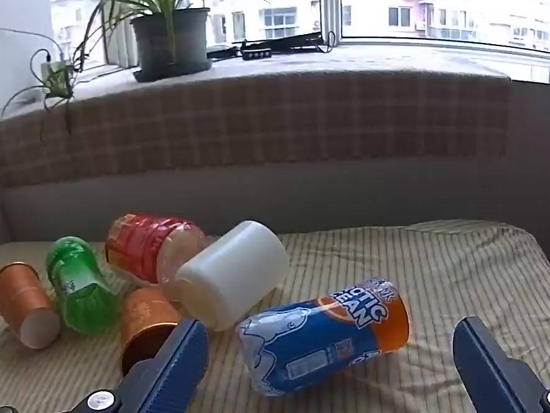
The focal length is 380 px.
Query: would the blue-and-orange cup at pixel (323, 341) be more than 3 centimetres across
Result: yes
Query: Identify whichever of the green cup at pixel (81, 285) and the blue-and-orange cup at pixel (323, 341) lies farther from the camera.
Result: the green cup
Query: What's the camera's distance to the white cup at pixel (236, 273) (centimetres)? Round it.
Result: 32 centimetres
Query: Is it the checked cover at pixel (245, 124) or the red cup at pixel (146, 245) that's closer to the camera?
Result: the red cup
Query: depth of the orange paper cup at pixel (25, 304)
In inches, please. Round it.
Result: 11 inches
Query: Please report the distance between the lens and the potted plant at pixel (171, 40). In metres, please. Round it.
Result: 0.53 metres
